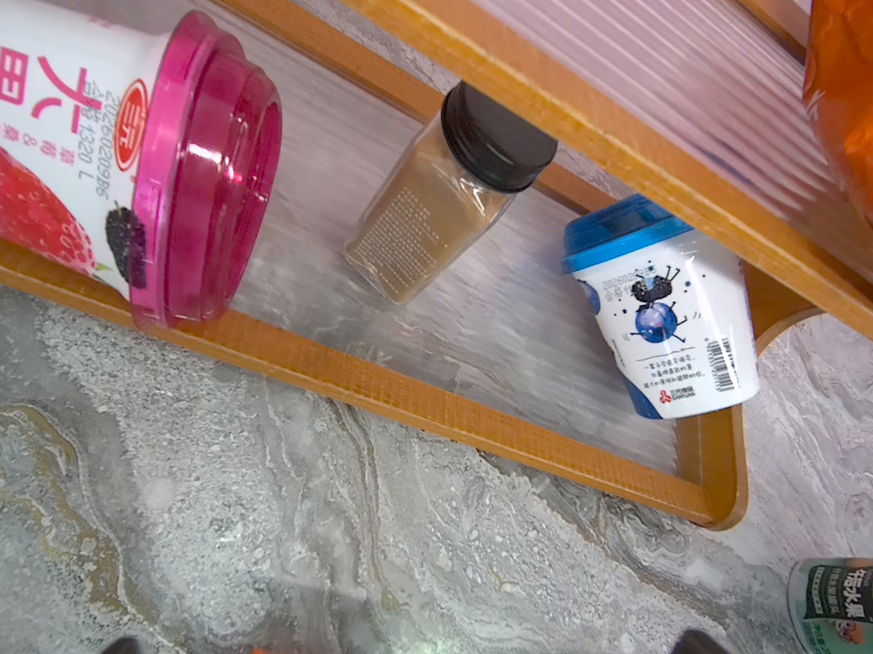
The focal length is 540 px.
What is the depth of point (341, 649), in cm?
23.2
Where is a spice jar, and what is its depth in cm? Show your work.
Location: (478, 154)
Edges: (398, 164), (485, 229)
Size in the image = √((485 - 398)² + (229 - 164)²) = 109 px
Actual size ≈ 4.1 cm
Depth = focal length × actual size / size in the image = 540 × 4.1 / 109 = 20.3 cm
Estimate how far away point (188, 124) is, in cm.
15.1
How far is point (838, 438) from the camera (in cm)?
46.3
